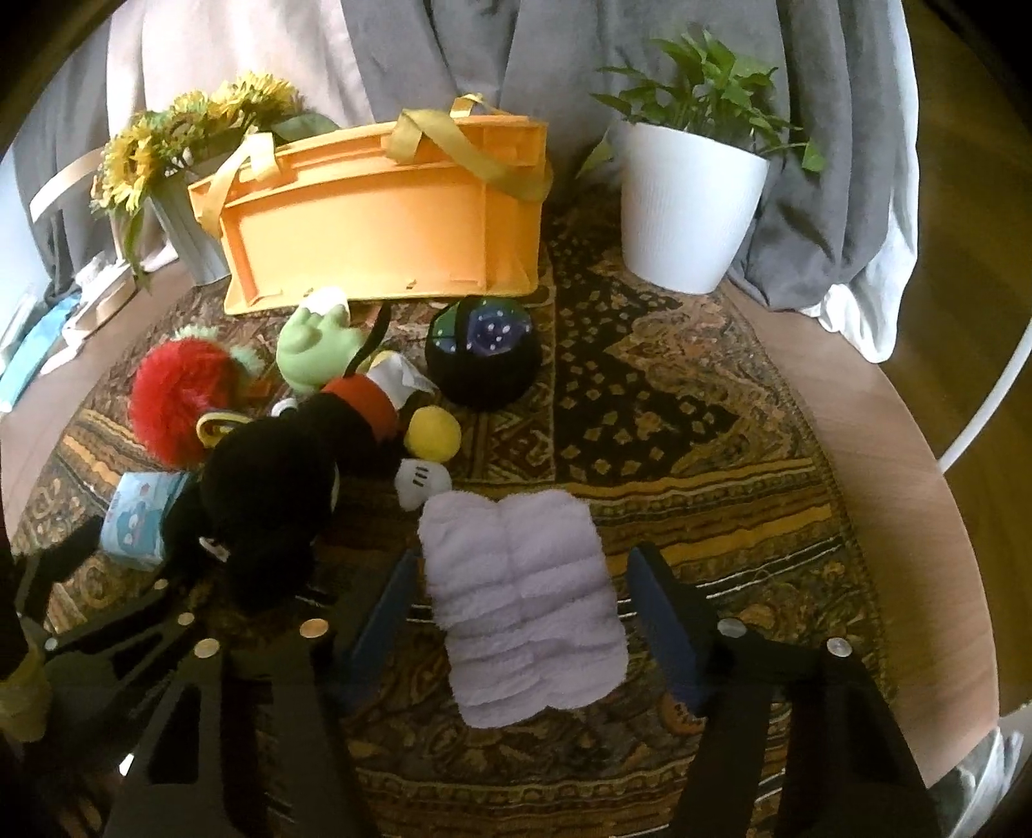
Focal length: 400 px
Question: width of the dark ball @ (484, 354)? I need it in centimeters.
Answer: about 6.0 centimeters

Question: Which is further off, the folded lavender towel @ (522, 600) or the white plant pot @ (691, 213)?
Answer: the white plant pot

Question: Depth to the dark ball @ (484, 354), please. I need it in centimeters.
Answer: about 18.4 centimeters

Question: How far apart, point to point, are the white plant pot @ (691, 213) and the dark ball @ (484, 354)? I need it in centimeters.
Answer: about 24.2 centimeters

